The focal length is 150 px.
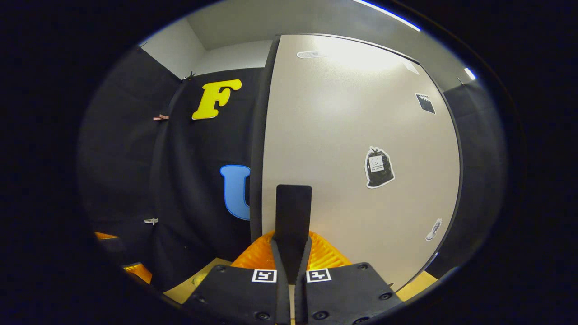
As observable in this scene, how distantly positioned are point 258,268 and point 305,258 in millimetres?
35

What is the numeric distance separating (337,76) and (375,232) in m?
0.247

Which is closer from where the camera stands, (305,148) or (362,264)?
(362,264)

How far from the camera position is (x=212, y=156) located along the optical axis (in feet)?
2.371

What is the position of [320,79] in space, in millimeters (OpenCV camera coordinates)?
(42, -135, 164)

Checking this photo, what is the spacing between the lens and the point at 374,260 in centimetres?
13.7

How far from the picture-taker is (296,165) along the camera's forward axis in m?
0.157

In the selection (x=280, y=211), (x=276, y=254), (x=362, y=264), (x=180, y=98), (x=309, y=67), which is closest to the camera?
(x=362, y=264)

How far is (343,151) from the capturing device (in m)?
0.154

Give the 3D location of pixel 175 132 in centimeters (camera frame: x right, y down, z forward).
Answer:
(-78.4, -25.8, 74.2)

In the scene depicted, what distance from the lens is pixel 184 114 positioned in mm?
775

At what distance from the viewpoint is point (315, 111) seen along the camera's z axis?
0.526ft

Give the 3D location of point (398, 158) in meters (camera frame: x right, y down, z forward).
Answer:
(0.139, -0.011, 0.147)

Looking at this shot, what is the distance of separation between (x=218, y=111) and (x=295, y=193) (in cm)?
90.4

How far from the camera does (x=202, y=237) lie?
2.037 ft

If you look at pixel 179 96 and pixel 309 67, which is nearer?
pixel 309 67

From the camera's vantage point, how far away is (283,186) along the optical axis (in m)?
0.131

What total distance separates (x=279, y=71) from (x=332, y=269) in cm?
25.3

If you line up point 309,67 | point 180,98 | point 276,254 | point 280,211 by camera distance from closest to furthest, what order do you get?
point 276,254, point 280,211, point 309,67, point 180,98

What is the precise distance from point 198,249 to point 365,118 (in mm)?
1017

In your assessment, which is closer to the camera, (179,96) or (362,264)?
(362,264)

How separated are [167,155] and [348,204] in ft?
3.447

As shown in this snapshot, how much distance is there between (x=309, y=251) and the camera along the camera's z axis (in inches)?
3.86
